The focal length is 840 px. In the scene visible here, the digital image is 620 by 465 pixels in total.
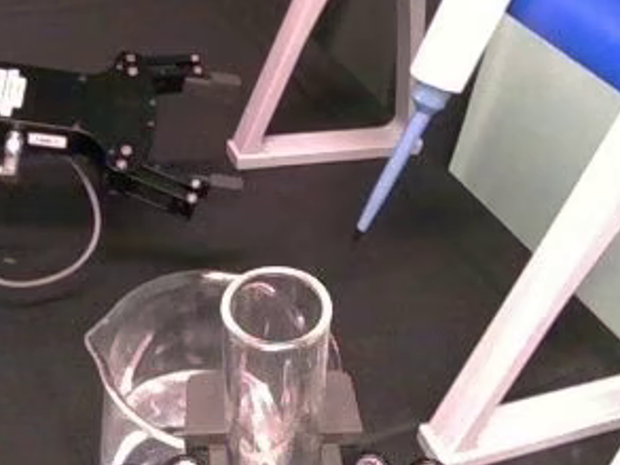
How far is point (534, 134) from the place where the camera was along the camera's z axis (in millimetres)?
1017

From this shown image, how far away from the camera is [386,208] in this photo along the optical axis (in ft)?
2.103

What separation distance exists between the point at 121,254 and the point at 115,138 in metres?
0.110

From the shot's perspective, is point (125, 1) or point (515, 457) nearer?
point (515, 457)

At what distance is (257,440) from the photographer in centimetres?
14.4

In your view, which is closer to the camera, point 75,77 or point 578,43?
point 578,43

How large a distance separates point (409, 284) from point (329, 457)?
0.434m

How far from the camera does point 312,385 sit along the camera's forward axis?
14.2 centimetres

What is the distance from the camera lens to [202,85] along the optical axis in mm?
505

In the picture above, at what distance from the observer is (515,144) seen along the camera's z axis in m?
1.052

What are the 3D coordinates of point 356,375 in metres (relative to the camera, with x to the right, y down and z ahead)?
(0.025, 0.082, 0.503)

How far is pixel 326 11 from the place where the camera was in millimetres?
988

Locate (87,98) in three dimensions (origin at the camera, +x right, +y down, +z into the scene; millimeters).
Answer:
(-126, -76, 457)

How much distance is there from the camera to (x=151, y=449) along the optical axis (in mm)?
297

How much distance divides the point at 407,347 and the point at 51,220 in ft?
0.795

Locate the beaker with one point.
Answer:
(151, 368)

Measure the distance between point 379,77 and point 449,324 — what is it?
0.581 m

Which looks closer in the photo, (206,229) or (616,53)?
(616,53)
